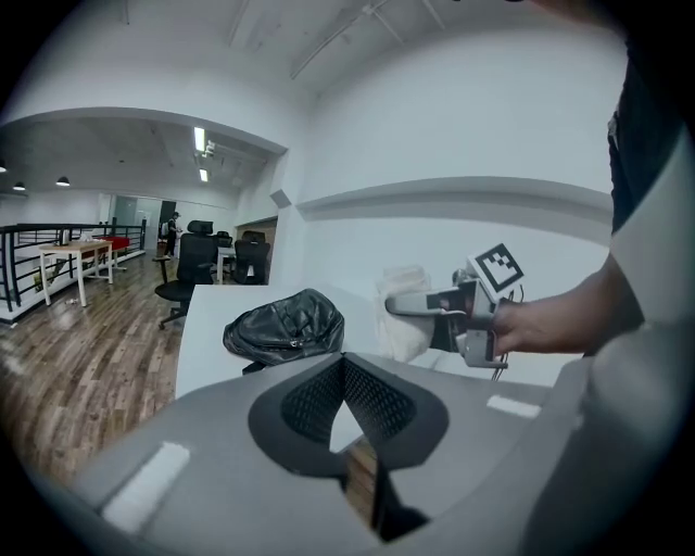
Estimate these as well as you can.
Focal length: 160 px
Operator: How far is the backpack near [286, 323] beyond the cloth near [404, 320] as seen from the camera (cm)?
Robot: by 25.3 centimetres
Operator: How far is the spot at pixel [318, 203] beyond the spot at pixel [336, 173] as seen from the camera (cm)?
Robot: by 28.2 centimetres
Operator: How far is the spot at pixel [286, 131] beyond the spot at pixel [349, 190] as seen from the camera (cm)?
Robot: by 40.2 centimetres
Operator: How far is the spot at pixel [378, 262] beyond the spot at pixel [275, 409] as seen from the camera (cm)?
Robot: by 103.3 centimetres
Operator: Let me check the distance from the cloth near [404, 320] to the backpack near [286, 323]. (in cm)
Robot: Estimated: 37.4 centimetres.
